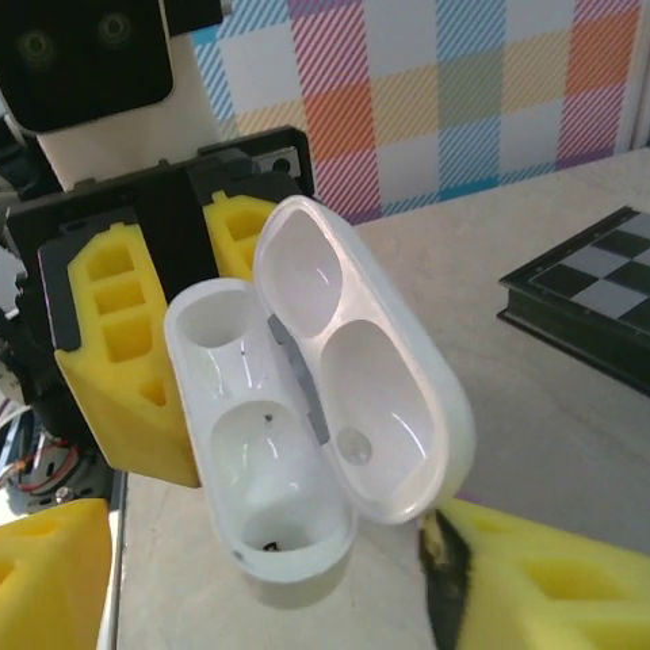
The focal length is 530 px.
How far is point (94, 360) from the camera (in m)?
0.110
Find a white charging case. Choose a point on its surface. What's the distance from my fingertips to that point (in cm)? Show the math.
Where the fingertips would meet: pixel (264, 527), depth ≈ 9.3 cm
White charging case: pixel (270, 474), depth ≈ 8.5 cm
Forward = object depth - fingertip depth = 8.5 - 9.3 = -0.8 cm
Right of the fingertips ≈ 0.1 cm
Down from the fingertips ≈ -1.2 cm
Straight-line distance = sqrt(forward^2 + right^2 + down^2) = sqrt((-0.8)^2 + 0.1^2 + (-1.2)^2) = 1.4 cm
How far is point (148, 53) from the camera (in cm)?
12.8
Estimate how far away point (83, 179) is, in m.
0.158
